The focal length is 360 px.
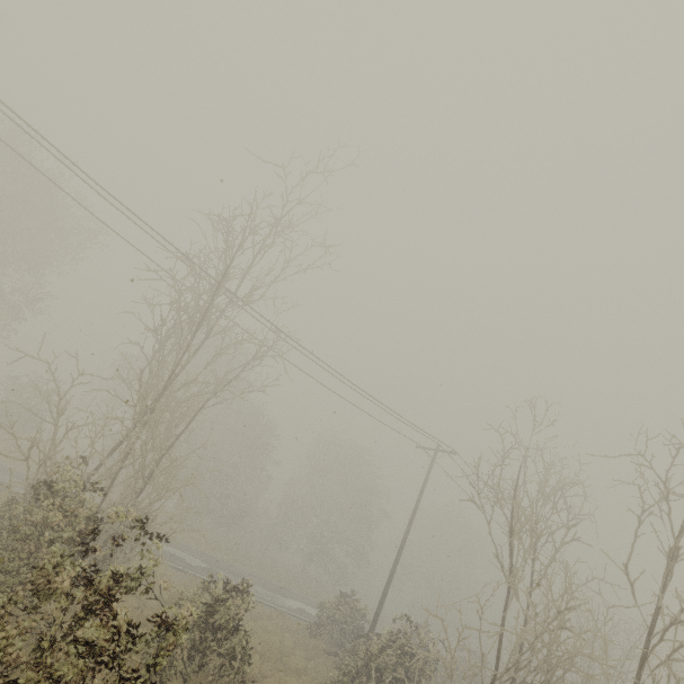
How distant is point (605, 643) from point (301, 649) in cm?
1371

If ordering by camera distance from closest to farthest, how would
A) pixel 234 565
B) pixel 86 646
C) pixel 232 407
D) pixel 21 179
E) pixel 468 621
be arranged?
pixel 86 646
pixel 21 179
pixel 234 565
pixel 232 407
pixel 468 621

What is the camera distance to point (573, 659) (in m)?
7.80

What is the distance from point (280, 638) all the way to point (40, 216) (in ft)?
104

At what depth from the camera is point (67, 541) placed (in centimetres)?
815

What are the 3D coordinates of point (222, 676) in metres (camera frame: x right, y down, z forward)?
(-3.50, 9.83, 10.35)

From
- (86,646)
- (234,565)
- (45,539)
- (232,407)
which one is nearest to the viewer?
(86,646)

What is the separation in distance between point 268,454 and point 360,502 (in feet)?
41.3

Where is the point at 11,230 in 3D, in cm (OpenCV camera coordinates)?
(-2150, -718, 2342)

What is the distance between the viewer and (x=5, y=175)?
23.1 metres

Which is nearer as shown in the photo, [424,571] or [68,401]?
[68,401]

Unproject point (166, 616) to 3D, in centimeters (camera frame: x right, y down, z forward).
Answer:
(-246, 386, 495)

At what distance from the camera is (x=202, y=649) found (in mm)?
8974

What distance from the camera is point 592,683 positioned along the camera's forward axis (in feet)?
54.6

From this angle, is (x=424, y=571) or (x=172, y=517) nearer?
(x=172, y=517)

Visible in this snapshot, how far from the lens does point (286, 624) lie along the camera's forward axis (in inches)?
764

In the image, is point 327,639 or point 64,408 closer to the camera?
point 64,408

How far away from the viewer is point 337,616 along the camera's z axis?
63.7 ft
